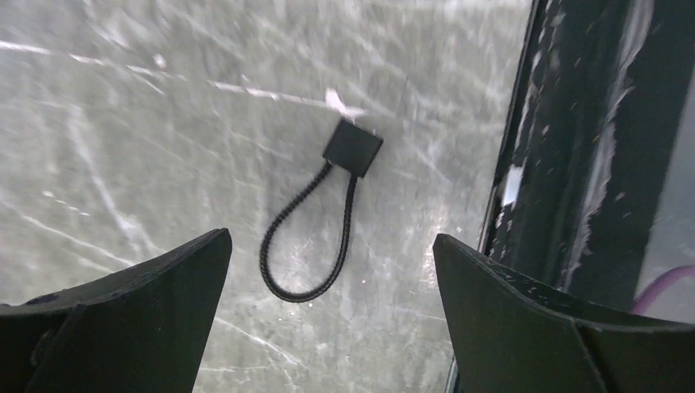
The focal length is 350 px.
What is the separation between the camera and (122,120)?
10.00 inches

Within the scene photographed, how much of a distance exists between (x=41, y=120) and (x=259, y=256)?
0.185 m

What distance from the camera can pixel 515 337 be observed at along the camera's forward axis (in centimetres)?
7.9

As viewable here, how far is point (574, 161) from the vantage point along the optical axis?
0.262 metres

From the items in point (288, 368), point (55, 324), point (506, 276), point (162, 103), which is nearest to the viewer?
point (55, 324)

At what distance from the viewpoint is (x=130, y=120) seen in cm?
25.4

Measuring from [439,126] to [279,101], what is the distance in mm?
118

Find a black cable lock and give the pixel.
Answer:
(352, 147)

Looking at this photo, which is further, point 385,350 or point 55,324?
point 385,350

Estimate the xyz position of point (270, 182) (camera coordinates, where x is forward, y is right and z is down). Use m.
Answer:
(0.261, -0.056, -0.012)

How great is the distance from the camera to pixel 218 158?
25.8cm

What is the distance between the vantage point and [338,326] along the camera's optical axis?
272 millimetres

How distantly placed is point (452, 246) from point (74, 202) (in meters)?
0.273

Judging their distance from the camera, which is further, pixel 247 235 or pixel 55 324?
pixel 247 235

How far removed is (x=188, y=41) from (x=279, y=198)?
0.129m

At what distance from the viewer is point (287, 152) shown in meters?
0.259

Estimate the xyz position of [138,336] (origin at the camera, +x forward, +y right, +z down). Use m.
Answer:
(0.085, -0.051, 0.033)

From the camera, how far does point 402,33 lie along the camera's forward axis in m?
0.253
